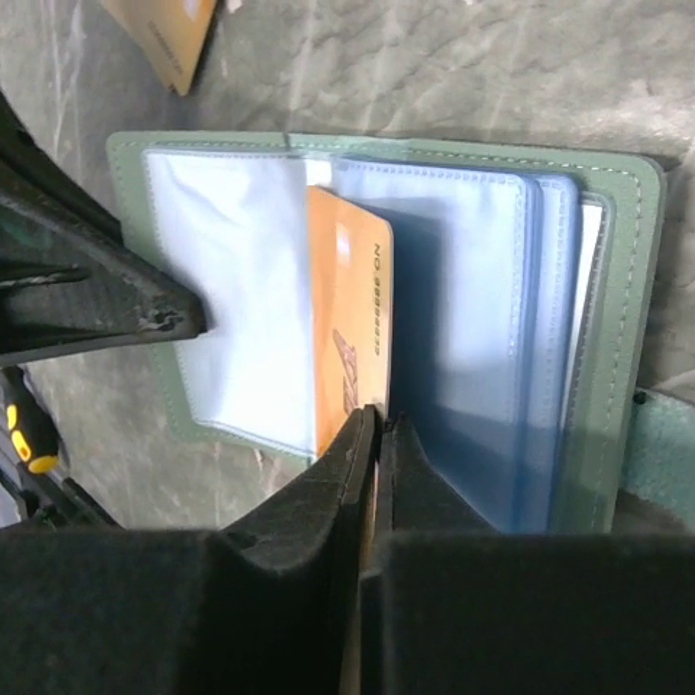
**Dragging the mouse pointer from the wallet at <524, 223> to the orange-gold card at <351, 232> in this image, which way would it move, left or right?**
left

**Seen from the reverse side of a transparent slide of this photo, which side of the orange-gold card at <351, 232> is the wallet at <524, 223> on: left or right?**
left

